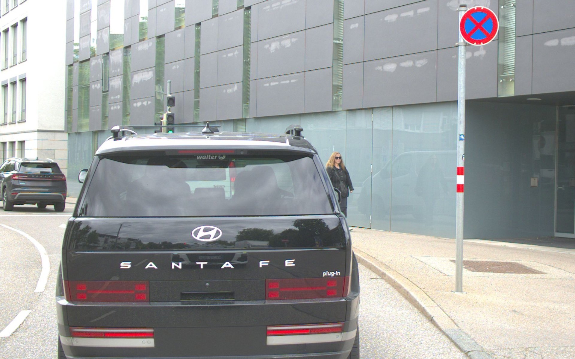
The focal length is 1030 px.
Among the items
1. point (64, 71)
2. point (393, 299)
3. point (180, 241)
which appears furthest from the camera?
point (64, 71)

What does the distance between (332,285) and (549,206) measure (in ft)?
53.9

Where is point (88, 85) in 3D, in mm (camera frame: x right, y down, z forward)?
(-9121, -4173, 47448)

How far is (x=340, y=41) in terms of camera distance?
2505cm

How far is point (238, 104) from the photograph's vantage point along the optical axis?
3073 centimetres

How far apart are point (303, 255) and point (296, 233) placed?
0.47 ft

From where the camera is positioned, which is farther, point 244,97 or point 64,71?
point 64,71

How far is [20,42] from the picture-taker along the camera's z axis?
6209cm

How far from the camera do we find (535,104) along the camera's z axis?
20964mm

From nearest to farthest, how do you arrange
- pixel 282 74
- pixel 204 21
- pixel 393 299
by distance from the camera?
pixel 393 299 → pixel 282 74 → pixel 204 21

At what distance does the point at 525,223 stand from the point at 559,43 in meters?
4.71

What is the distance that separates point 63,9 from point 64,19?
542 millimetres

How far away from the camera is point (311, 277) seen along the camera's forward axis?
18.8 feet

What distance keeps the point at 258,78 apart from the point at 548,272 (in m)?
17.4

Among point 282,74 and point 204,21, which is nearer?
point 282,74

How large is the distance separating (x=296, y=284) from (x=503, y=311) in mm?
4768

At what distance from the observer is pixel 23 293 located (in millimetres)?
11883

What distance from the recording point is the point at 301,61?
27.0m

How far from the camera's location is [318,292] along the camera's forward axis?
18.9ft

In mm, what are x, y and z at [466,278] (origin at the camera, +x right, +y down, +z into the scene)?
(2240, 1263, 12724)

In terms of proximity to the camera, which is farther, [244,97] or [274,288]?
[244,97]

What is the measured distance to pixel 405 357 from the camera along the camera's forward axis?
806 centimetres

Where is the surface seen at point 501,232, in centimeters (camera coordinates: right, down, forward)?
(439, 115, 2083)
